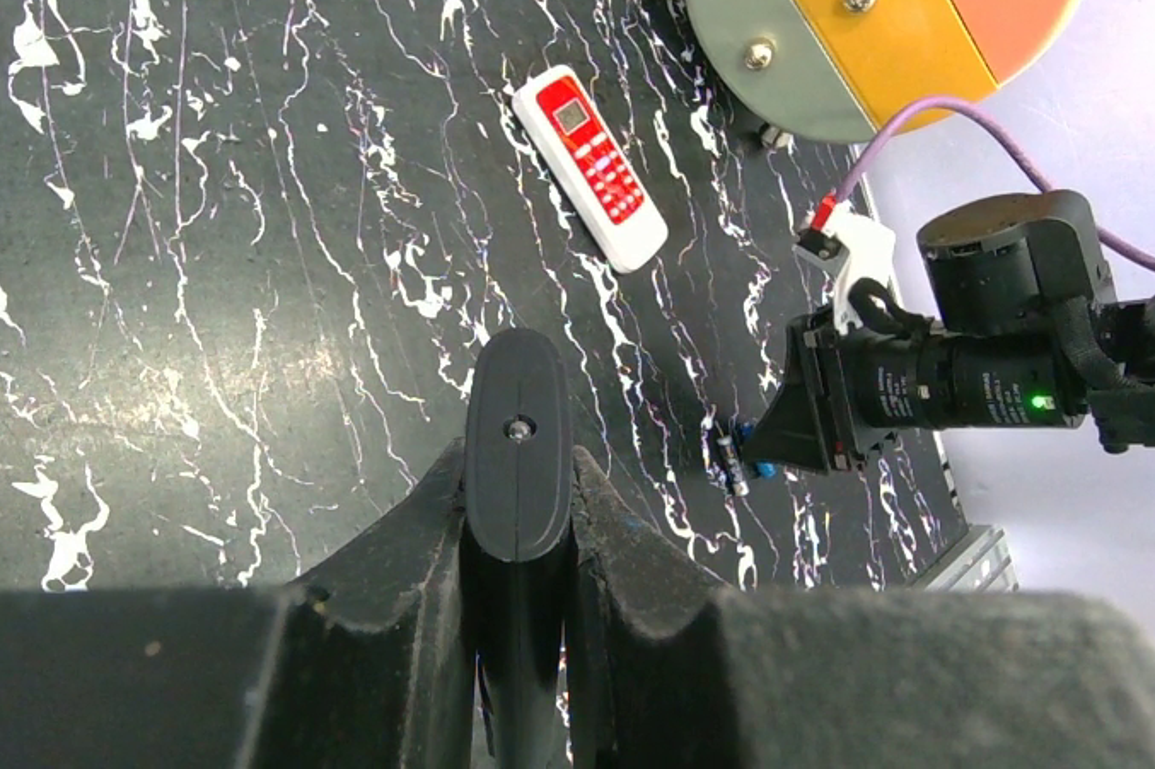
Q: Need to know how long the remote is before moving on. Answer in m.
A: Around 0.133 m long.
